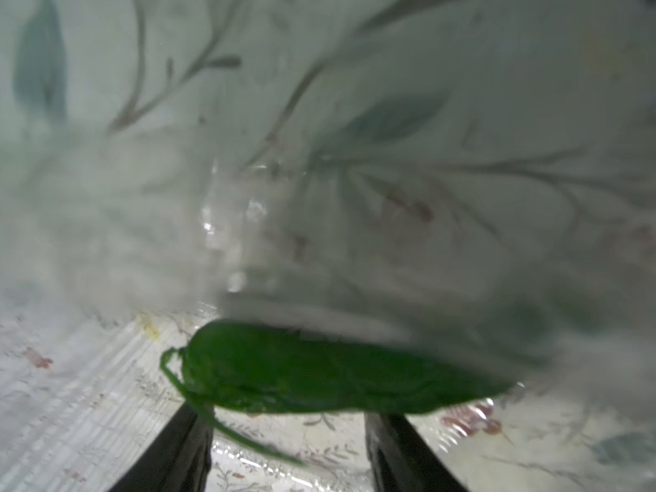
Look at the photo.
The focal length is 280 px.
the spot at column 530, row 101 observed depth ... 5.6 centimetres.
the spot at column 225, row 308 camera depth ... 8.6 centimetres.
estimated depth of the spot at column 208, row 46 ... 5.2 centimetres.
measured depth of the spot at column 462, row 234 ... 6.9 centimetres.
